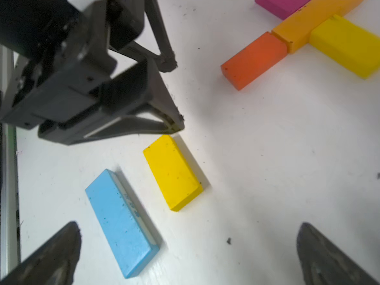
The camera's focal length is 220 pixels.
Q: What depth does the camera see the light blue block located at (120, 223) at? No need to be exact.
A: 18 cm.
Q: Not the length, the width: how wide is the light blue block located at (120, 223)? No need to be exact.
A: 3 cm.
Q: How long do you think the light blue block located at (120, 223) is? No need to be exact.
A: 9 cm.
